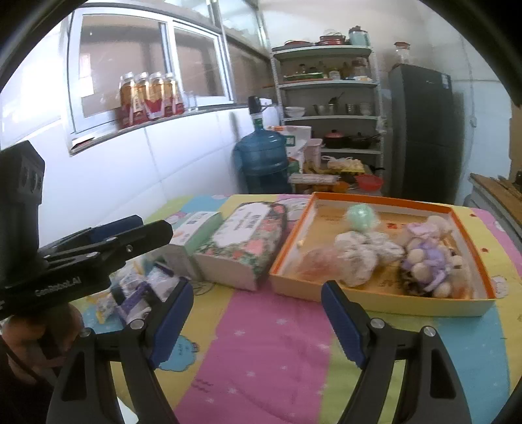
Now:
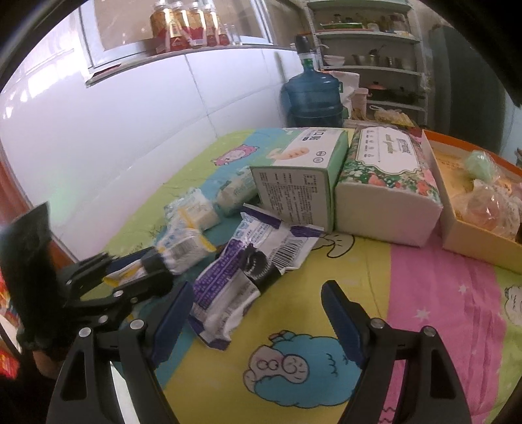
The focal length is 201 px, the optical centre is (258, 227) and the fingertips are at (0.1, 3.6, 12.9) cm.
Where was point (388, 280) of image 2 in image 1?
[223, 311]
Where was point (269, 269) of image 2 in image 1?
[155, 298]
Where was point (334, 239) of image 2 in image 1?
[202, 284]
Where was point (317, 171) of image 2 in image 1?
[180, 247]
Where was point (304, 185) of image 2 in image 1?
[178, 254]
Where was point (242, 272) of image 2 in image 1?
[144, 298]
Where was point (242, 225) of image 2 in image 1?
[150, 274]
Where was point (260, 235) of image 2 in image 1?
[159, 280]
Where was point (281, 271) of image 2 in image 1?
[163, 300]
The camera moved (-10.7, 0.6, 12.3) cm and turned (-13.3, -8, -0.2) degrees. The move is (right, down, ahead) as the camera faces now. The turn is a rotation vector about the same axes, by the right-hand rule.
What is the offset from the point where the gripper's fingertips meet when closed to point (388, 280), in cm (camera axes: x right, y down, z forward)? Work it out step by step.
Same point in image 1: (223, 311)
Lens distortion: too large to triangulate
Depth ≈ 12.4 cm
Right of the camera ≈ 9.8 cm
Down from the camera ≈ 4.0 cm
From the fingertips = (right, down, depth) − fingertips = (9.8, 4.0, 12.4) − (0.1, 3.6, 12.9) = (9.7, 0.4, -0.5) cm
Is that point where the fingertips would close? no
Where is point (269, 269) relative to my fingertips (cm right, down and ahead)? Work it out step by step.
Same point in image 1: (155, 298)
Lens distortion: too large to triangulate
Depth ≈ 12.9 cm
Right of the camera = (x − centre x) × depth / focal length = (269 − 258) × 12.9 / 201 = 0.7 cm
Down from the camera = (y − centre y) × depth / focal length = (269 − 227) × 12.9 / 201 = 2.7 cm
From the fingertips = (right, down, depth) − fingertips = (0.7, 2.7, 12.9) − (0.1, 3.6, 12.9) = (0.6, -0.9, 0.0) cm
Is that point where the fingertips would close? yes
